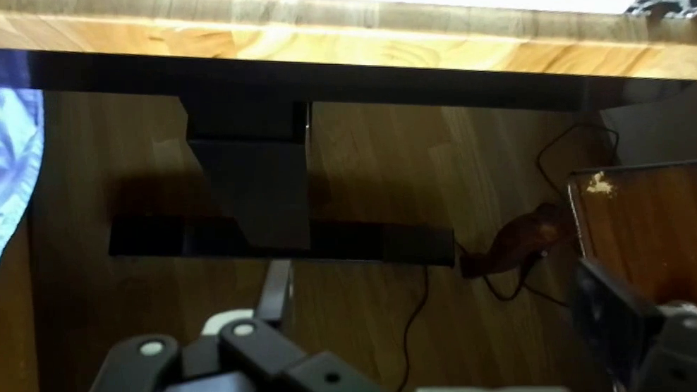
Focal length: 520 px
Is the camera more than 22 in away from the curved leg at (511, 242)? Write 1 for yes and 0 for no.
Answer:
1
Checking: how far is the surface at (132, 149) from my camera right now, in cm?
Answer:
~111.0 cm.
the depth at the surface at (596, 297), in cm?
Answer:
~14.5 cm.
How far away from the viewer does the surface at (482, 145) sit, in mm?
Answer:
~1143 mm.
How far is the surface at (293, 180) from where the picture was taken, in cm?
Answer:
~53.8 cm.
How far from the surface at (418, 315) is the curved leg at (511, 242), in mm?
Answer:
~345 mm.
